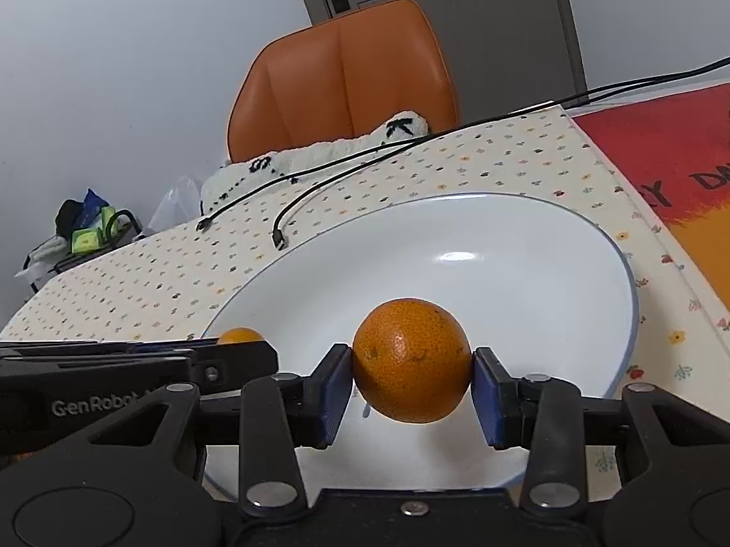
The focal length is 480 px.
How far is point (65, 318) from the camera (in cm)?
41.8
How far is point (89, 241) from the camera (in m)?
1.620
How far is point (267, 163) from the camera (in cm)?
83.4
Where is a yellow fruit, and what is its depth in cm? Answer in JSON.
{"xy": [413, 357], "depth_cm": 12.3}
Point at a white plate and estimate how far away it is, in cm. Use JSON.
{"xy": [535, 281], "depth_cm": 23.3}
